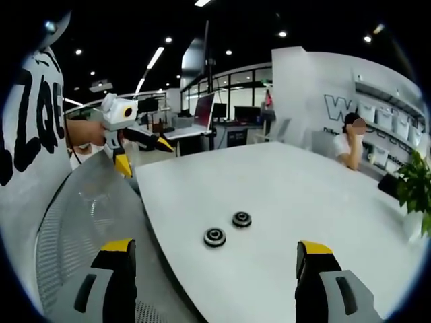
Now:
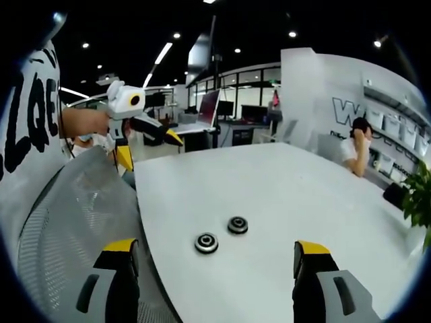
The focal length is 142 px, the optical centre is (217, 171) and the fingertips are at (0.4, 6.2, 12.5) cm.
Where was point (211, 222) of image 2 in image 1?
[217, 217]
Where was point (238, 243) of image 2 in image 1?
[243, 236]
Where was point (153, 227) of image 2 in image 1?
[162, 227]
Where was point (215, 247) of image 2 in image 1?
[223, 241]
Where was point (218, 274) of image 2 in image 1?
[228, 265]
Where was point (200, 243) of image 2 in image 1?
[209, 237]
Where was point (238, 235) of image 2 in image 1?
[243, 229]
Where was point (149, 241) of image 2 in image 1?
[159, 239]
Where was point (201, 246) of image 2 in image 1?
[210, 240]
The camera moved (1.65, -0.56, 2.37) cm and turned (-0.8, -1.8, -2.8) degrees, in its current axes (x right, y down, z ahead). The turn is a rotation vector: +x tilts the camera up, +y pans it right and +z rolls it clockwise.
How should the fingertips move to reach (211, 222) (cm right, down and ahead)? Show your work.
Same point in image 1: (217, 217)
Lens distortion: small
Without the rotation = (217, 217) rotated by (0.8, 1.8, 2.8) degrees = (219, 215)
Parallax in x = 219 - 211 = 8 px, too small to triangulate
Depth ≈ 30.1 cm
Right of the camera ≈ -1.2 cm
Down from the camera ≈ 11.4 cm
Offset = (right, down, depth) - fingertips = (-1.2, 11.4, 30.1) - (0.4, 6.2, 12.5) = (-1.6, 5.2, 17.6) cm
If I closed now, would that point be between the fingertips? no
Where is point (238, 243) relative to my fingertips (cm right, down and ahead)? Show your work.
Same point in image 1: (243, 236)
Lens distortion: small
Without the rotation = (243, 236) rotated by (0.8, 1.8, 2.8) degrees = (244, 235)
Parallax in y = 235 - 243 = -8 px, too small to triangulate
Depth ≈ 25.2 cm
Right of the camera ≈ 4.1 cm
Down from the camera ≈ 14.2 cm
Offset = (right, down, depth) - fingertips = (4.1, 14.2, 25.2) - (0.4, 6.2, 12.5) = (3.7, 8.0, 12.7) cm
If I closed now, would that point be between the fingertips? no
